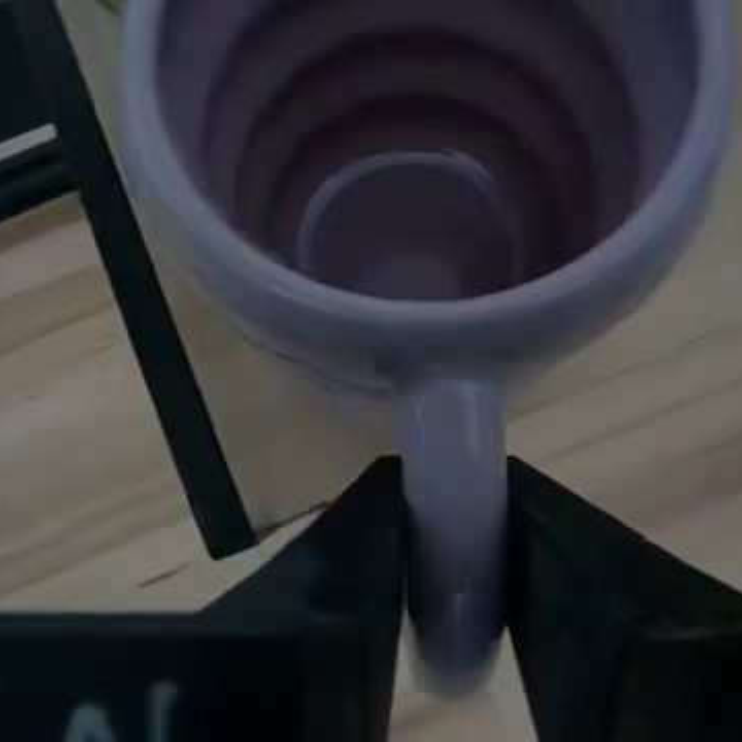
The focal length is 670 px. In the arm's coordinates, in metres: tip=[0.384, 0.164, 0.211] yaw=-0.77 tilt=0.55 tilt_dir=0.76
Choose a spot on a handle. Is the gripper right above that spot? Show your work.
Handle: pixel (454, 411)
Where the gripper would land: (457, 494)
Error right in the picture ≈ -0.003 m
Error up in the picture ≈ 0.010 m
Picture right, in the arm's axes = (cos(yaw), sin(yaw)) = (cos(-0.77), sin(-0.77)) = (0.718, -0.696)
Picture up, in the arm's axes = (-sin(yaw), cos(yaw)) = (0.696, 0.718)
Move = error right × picture right + error up × picture up = -0.003 × (0.718, -0.696) + 0.010 × (0.696, 0.718) = (0.005, 0.009) m
Goal = tip + move = (0.384, 0.164) + (0.005, 0.009) = (0.389, 0.173) m
Length of the move = √(0.005² + 0.009²) = 0.010 m
Lined up (within 0.02 m)? 0.010 < 0.02, so yes
